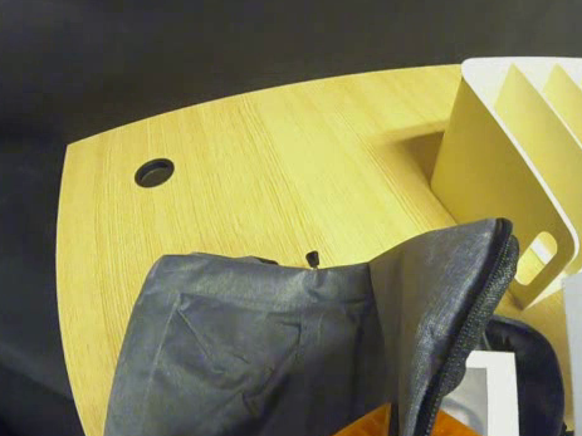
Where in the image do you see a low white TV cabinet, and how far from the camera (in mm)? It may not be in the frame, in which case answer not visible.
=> not visible
